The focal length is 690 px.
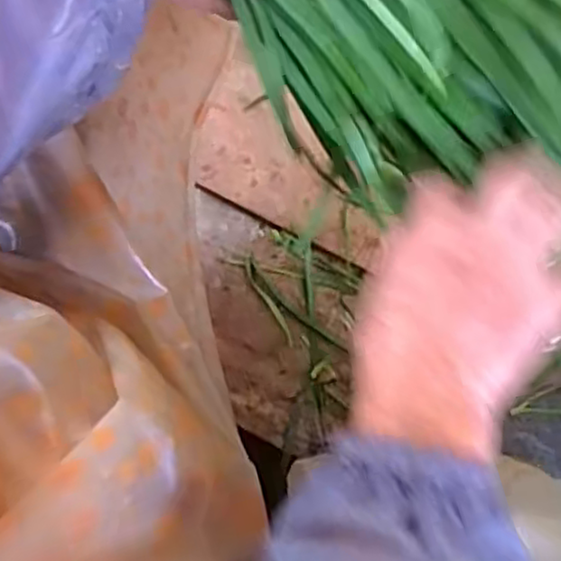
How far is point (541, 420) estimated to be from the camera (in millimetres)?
698

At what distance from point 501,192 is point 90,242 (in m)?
0.235

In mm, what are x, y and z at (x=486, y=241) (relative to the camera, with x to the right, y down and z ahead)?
(95, -18, 313)

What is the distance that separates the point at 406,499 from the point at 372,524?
16 mm

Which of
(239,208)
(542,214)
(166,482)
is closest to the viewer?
(166,482)

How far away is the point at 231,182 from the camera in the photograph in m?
0.741

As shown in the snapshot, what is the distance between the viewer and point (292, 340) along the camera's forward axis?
718mm

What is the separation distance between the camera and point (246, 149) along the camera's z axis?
735mm

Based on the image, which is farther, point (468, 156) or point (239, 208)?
point (239, 208)

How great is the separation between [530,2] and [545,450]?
521 mm

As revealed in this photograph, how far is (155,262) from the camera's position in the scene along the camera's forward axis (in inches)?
19.87

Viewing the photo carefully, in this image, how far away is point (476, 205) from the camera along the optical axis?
12.89 inches

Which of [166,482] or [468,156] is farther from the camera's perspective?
[468,156]

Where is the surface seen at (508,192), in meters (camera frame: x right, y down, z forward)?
(0.111, -0.043, 0.329)

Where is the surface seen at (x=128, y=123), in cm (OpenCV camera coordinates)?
(-10.5, -11.0, 47.9)

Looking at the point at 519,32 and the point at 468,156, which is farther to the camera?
the point at 468,156

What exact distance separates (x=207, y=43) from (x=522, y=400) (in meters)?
0.455

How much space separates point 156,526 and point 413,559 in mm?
101

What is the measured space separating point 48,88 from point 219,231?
43.1cm

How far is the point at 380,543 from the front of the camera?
0.266 metres

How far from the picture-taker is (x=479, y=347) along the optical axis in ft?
0.976

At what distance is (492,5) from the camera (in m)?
0.305

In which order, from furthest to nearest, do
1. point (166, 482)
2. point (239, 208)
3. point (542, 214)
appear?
point (239, 208) > point (542, 214) > point (166, 482)
